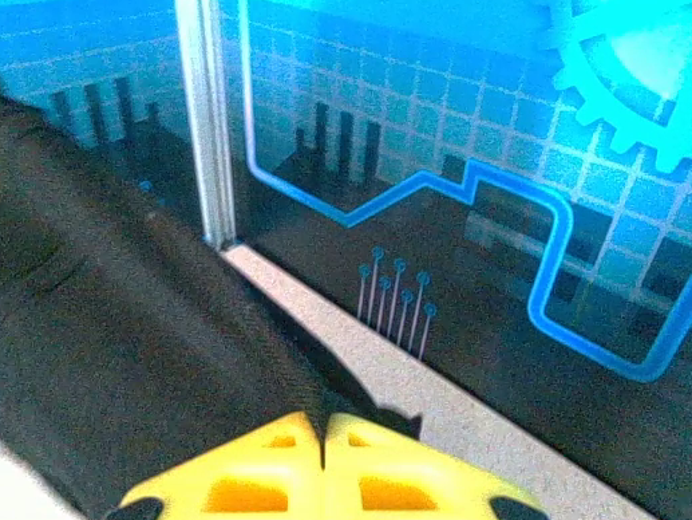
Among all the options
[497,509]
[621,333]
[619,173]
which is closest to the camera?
[497,509]

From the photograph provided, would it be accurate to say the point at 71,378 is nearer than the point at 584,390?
Yes

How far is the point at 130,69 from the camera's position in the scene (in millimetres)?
696

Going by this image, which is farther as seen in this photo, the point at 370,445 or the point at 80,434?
the point at 80,434

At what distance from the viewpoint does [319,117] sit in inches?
26.16

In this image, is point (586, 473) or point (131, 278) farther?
point (586, 473)

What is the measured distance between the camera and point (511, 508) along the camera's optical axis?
0.062 metres

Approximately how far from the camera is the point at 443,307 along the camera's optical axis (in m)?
0.647

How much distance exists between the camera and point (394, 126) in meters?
0.589

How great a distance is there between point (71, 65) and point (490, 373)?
64.5cm

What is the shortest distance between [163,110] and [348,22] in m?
0.337

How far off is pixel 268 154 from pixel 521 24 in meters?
0.416

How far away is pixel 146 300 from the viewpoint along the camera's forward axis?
0.130 m

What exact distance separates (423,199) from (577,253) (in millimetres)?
175

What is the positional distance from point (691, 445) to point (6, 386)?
22.06 inches

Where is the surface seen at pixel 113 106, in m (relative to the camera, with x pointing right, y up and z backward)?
(-0.324, 0.213, -0.702)

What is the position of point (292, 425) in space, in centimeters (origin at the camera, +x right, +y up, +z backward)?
(-0.9, -2.6, -8.4)

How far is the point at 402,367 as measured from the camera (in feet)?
2.287

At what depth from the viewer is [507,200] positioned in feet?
1.734

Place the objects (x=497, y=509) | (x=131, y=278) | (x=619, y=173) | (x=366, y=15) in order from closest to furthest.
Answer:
(x=497, y=509) → (x=131, y=278) → (x=619, y=173) → (x=366, y=15)

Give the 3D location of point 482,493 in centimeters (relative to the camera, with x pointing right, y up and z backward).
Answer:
(1.6, -2.8, -6.5)

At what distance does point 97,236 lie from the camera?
135 millimetres

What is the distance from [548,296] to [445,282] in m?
0.124
